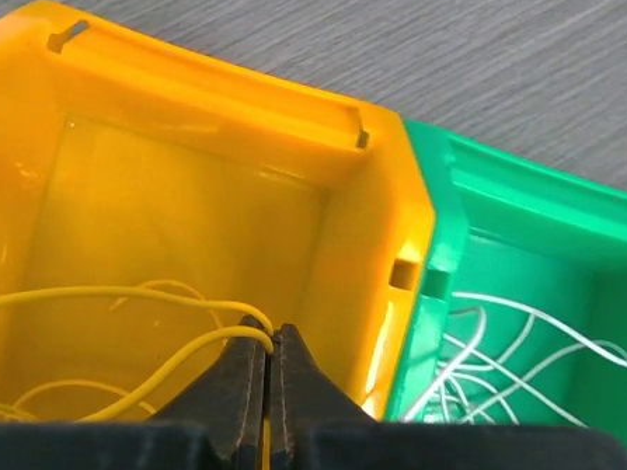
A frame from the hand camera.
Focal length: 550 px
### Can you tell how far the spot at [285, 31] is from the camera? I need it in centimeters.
21.5 cm

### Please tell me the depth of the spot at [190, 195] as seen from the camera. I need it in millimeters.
198 mm

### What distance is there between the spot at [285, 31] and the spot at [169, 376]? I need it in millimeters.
137 mm

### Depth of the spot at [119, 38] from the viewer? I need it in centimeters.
16.3 cm

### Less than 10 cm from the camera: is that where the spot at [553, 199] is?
No

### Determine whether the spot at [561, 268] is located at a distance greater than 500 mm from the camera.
No

